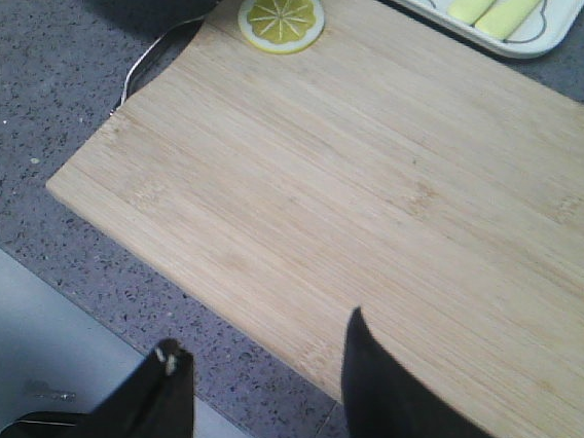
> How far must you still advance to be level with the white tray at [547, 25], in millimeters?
Looks like 294 mm.
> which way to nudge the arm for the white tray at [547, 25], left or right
For the white tray at [547, 25], it's right.
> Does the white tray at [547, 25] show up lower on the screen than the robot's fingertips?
No.
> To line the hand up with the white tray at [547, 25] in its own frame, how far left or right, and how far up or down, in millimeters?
It's 202 mm right and 83 mm up in the gripper's frame.
